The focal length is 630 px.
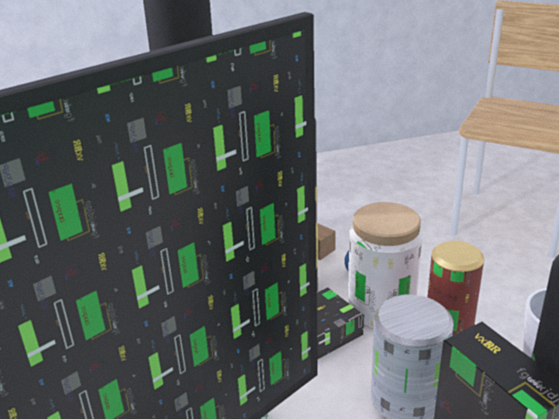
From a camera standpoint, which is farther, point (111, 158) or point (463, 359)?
point (463, 359)

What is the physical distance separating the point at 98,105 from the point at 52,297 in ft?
0.340

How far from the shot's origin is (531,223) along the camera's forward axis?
261.7 cm

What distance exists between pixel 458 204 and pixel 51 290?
2.310m

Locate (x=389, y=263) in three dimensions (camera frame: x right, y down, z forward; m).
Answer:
(0.121, 0.060, 0.691)

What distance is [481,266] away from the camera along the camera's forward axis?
628mm

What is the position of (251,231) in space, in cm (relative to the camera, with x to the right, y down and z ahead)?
(-1.9, 1.5, 42.4)

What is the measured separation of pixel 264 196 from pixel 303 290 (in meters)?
0.103

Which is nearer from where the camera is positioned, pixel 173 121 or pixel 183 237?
pixel 173 121

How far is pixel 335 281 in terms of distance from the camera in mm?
830

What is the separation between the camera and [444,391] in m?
0.488

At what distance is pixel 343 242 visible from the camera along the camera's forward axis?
8.361 feet

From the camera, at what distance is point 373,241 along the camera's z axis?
0.686 meters

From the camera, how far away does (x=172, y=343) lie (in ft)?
1.342

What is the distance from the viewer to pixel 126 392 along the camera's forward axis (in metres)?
0.395

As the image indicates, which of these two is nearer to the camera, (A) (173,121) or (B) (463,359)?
(A) (173,121)

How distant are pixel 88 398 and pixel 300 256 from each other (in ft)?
0.583
